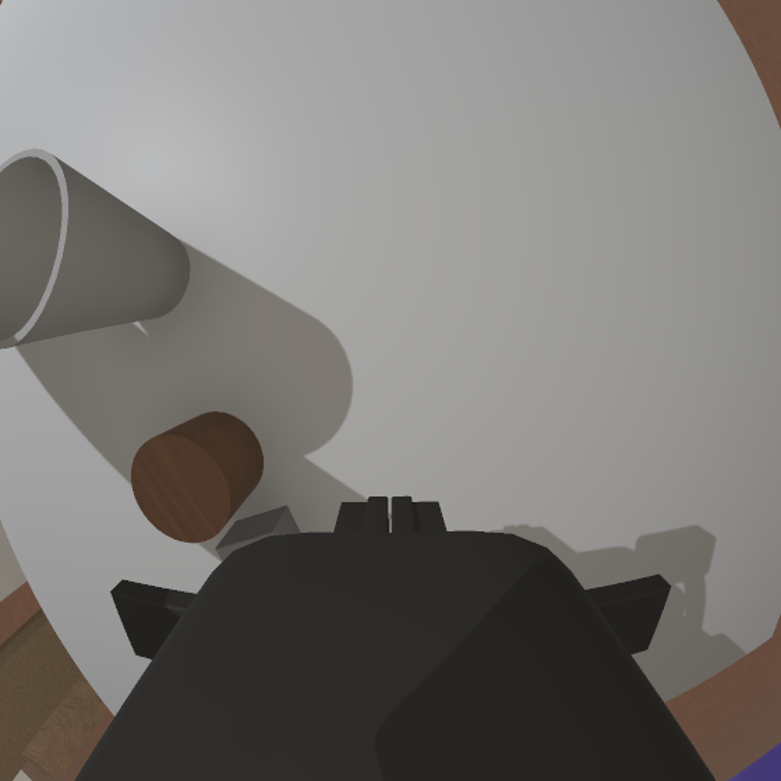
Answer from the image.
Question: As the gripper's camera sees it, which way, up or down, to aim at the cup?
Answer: up

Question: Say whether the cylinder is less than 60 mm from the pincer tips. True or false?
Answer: false

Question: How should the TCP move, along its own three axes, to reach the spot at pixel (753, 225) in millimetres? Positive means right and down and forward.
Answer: (265, -148, 91)

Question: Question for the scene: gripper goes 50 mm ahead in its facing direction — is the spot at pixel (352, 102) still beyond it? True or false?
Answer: true

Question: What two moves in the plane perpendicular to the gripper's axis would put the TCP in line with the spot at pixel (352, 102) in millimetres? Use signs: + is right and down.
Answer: (-21, -187)

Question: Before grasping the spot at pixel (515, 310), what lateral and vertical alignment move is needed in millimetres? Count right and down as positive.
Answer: (66, -69)

